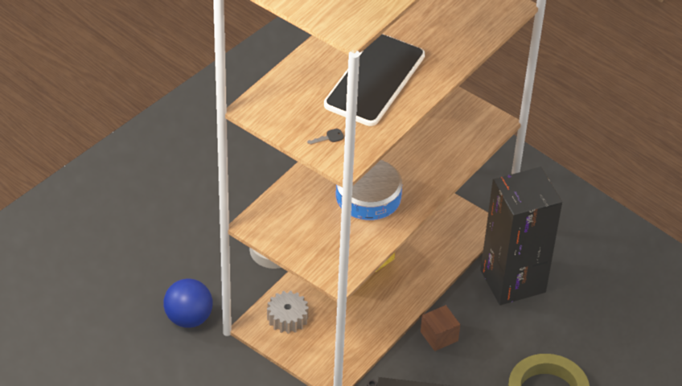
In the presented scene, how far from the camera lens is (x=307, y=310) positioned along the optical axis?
8.188 ft

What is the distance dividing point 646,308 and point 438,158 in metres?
0.38

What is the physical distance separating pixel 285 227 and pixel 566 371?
43.5cm

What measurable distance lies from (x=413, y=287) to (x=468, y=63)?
0.43 m

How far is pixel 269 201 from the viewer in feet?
7.77

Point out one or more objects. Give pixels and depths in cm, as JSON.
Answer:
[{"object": "cube", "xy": [440, 327], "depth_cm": 246.8}, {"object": "can", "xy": [375, 193], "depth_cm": 233.7}]

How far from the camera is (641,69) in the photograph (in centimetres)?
419.7

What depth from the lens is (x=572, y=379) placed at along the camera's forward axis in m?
2.44

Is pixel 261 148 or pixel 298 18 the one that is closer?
pixel 298 18

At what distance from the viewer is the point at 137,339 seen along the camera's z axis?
8.156 ft

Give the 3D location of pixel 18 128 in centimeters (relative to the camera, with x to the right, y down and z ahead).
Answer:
(-70.9, -14.2, 401.3)

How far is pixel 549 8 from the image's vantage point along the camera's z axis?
170.34 inches

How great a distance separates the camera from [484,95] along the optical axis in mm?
4126

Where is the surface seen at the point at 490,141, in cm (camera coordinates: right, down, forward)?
(20.1, -7.0, 245.4)

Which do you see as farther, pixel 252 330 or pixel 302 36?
pixel 302 36

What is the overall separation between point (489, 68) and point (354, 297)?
1.73m

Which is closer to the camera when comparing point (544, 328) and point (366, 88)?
point (366, 88)

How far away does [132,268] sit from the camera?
8.427 ft
